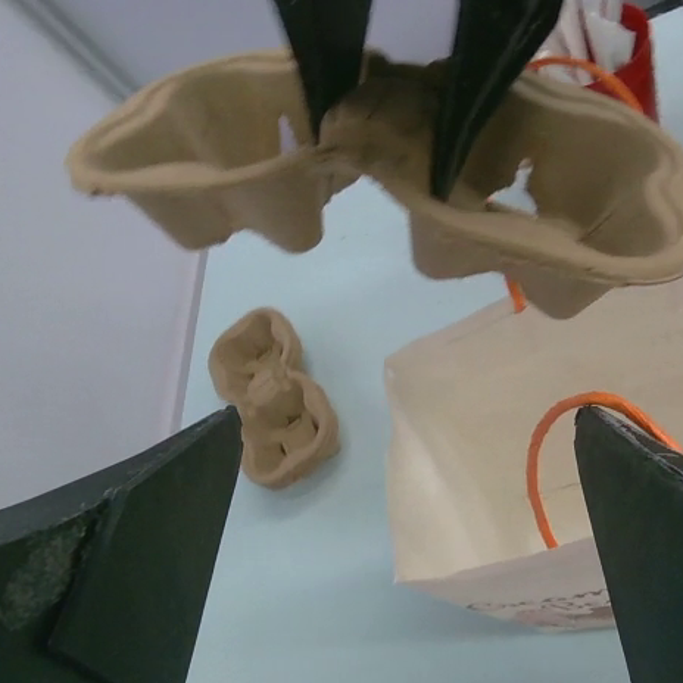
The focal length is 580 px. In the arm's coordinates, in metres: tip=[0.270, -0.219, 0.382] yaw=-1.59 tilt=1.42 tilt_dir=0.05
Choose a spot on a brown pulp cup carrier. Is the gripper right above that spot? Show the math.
Brown pulp cup carrier: at (190, 147)
Spot straight below the gripper: (623, 594)
Gap right in the image ≈ -0.085 m
Gap up in the image ≈ 0.128 m
Image right, in the arm's axes = (cos(yaw), sin(yaw)) = (cos(-1.59), sin(-1.59)) = (-0.019, -1.000)
Image up, in the arm's axes = (-sin(yaw), cos(yaw)) = (1.000, -0.019)
Move = gap right × image right + gap up × image up = -0.085 × (-0.019, -1.000) + 0.128 × (1.000, -0.019) = (0.130, 0.083) m
Target = tip + move = (0.270, -0.219) + (0.130, 0.083) = (0.400, -0.136) m
Length of the move = √(0.130² + 0.083²) = 0.154 m
Lined up (within 0.02 m)? 0.154 ≥ 0.02, so no
